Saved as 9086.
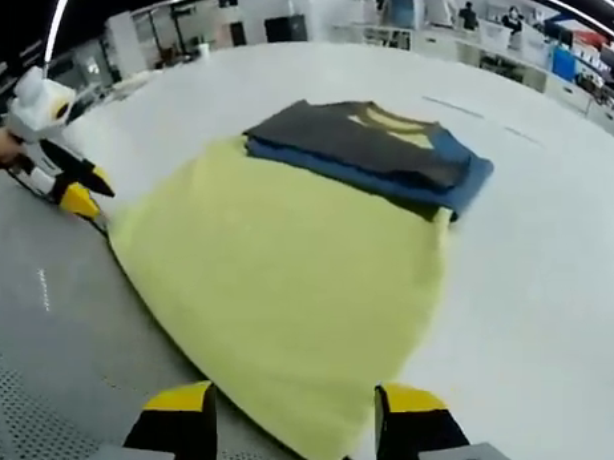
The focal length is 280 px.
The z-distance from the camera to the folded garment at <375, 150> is 34 cm.
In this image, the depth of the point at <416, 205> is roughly 27 cm.
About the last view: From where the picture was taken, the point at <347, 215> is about 27 cm away.
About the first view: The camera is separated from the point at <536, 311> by 17 cm.
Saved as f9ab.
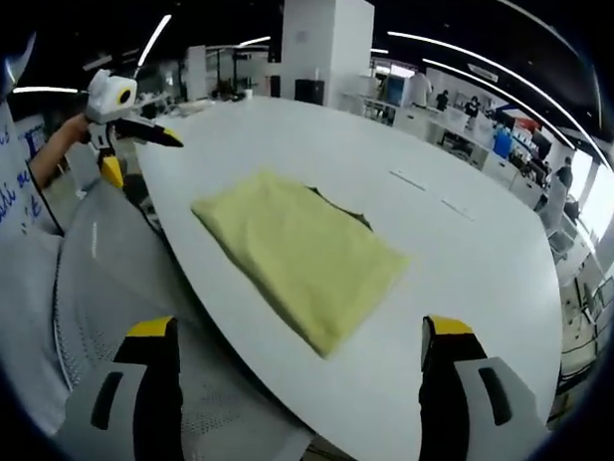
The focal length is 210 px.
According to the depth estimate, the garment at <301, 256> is 32 cm from the camera.
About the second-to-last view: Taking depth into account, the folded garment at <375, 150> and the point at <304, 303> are 23 cm apart.
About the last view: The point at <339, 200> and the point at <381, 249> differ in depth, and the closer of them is the point at <381, 249>.
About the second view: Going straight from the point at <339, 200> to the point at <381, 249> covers 15 cm.
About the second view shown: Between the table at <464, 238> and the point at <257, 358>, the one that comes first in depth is the point at <257, 358>.
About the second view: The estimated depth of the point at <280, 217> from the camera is 38 cm.
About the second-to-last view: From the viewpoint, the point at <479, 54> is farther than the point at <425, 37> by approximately 144 cm.
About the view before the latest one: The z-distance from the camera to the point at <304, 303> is 21 cm.
